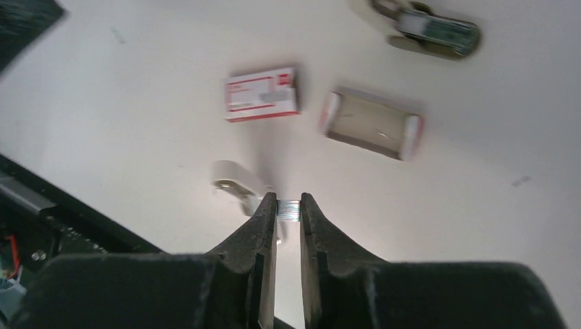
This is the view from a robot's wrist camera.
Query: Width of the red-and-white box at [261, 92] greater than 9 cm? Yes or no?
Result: no
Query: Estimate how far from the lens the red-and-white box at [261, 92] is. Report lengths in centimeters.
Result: 25.3 cm
